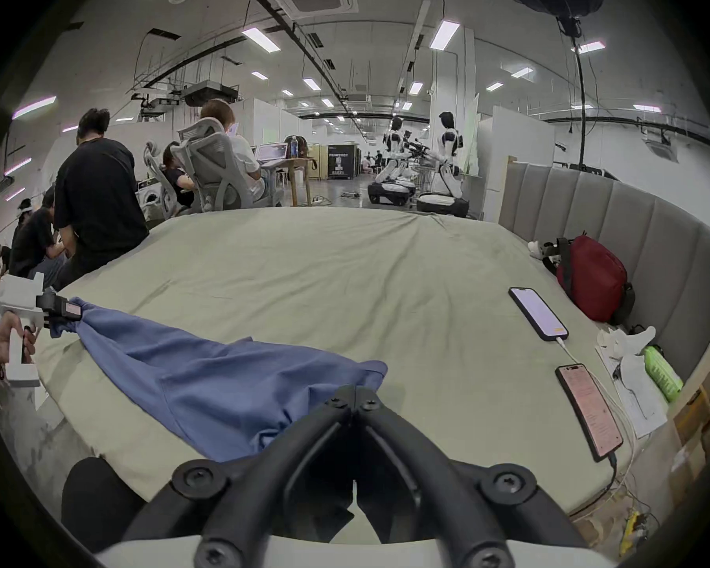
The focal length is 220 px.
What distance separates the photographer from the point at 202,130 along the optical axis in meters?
0.807

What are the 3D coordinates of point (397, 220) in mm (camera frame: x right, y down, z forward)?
(170, -256, 865)

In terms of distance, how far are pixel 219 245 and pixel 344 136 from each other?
7162mm

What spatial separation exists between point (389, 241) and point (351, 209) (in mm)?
451

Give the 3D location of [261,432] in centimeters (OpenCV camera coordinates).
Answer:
(-8.2, 12.8, 15.5)

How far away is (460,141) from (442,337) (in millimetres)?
3007

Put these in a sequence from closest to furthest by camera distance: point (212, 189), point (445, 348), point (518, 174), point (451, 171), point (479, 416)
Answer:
point (479, 416) < point (445, 348) < point (518, 174) < point (212, 189) < point (451, 171)

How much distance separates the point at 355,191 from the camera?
4570 millimetres

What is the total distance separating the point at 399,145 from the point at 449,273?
3.491 metres

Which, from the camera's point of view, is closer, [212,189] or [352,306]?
[352,306]

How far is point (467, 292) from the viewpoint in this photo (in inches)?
16.20

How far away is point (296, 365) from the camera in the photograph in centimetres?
20.8

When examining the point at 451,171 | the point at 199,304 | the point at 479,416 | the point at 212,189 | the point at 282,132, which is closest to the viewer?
the point at 479,416

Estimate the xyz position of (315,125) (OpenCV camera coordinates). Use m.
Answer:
(-1.279, -5.088, 6.001)

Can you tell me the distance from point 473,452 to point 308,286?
360 mm

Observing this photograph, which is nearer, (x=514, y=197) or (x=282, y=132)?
(x=514, y=197)

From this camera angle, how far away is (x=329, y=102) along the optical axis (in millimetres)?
5597

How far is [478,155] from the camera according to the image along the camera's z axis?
273.4cm

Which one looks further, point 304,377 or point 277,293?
point 277,293

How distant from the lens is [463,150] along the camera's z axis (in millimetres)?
2708

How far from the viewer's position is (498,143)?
2136 millimetres

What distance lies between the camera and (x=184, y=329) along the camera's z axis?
28.8 cm

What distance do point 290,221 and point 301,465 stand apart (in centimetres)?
84.0
